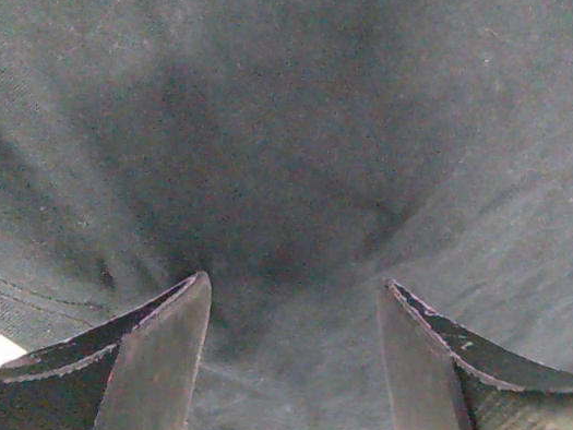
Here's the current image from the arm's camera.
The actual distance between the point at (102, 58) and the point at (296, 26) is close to 0.052 m.
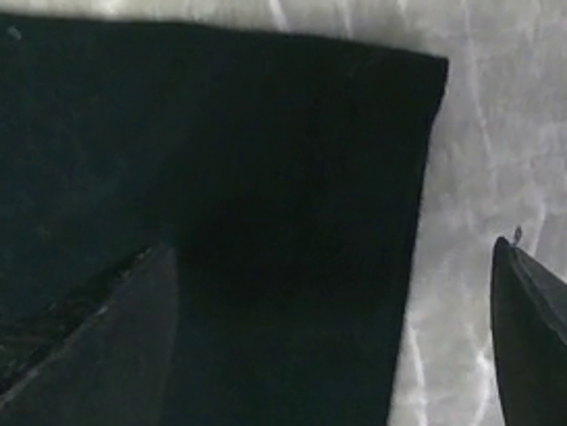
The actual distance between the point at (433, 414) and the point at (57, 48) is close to 0.112 m.
